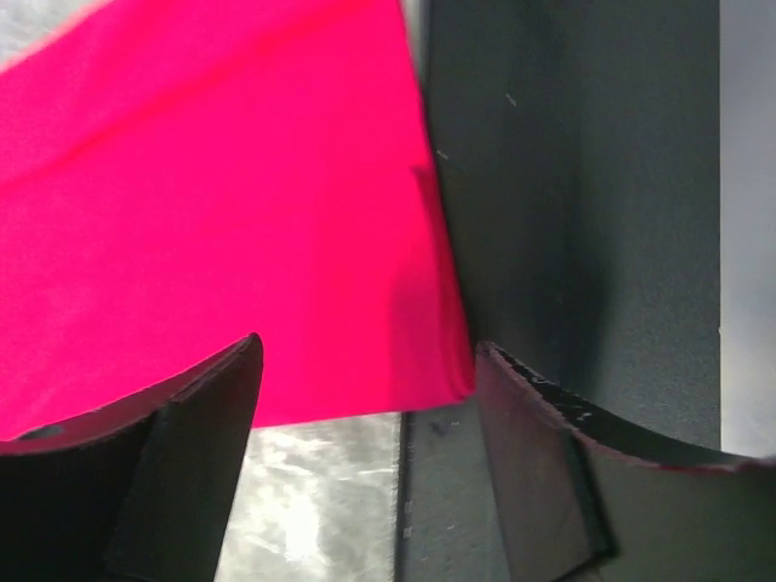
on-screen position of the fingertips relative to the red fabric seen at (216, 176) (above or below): below
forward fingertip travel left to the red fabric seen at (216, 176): 0.13 meters
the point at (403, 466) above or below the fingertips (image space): below
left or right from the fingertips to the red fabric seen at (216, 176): left
